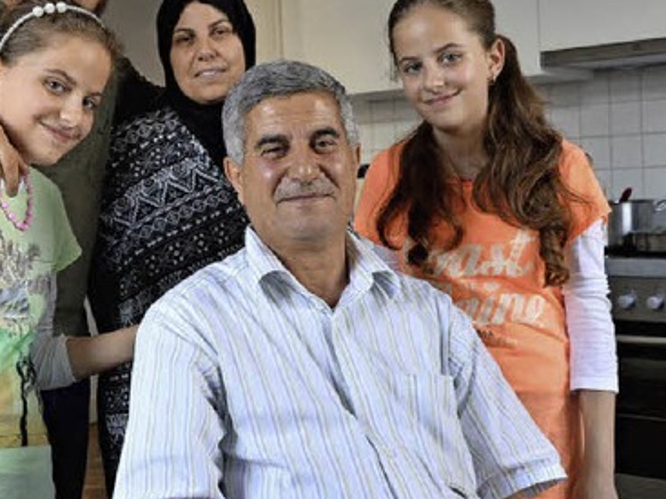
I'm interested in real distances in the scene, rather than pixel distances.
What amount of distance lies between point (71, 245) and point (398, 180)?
1.86 feet

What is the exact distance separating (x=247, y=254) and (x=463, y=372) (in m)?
0.33

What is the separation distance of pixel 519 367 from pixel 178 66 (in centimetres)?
81

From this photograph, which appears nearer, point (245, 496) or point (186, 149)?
point (245, 496)

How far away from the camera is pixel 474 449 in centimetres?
138

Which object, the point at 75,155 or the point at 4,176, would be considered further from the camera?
the point at 75,155

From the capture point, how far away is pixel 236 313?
4.31 feet

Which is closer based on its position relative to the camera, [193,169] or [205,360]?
[205,360]

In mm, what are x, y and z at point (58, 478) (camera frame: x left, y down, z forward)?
(479, 400, 1790)

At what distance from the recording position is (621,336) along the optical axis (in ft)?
9.75

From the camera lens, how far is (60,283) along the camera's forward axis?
175cm

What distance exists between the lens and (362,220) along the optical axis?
1846 millimetres

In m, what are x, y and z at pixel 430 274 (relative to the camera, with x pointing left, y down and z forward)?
(-0.16, 0.04, 1.73)

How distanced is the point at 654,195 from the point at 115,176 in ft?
7.30

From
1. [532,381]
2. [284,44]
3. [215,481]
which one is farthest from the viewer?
[284,44]

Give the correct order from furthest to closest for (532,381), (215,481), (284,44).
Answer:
(284,44) → (532,381) → (215,481)

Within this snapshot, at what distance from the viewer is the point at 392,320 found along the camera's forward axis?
1376mm

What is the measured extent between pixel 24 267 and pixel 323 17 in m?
2.59

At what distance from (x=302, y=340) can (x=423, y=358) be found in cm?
17

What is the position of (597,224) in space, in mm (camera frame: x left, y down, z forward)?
(-438, -42, 1758)

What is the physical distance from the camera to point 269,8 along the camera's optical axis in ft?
13.9

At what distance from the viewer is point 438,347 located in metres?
1.38

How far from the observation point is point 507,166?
1.70 meters
